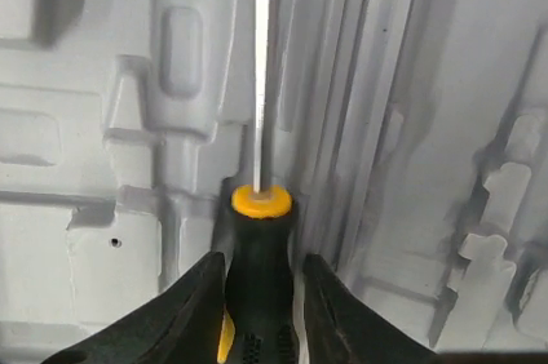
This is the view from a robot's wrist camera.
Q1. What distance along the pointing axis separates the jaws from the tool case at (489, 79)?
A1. around 2.5 centimeters

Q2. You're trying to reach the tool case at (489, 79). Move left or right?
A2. right

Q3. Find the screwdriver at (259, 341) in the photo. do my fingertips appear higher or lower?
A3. higher

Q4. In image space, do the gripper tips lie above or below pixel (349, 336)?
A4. above

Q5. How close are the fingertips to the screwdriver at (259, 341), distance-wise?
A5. around 2.2 centimeters

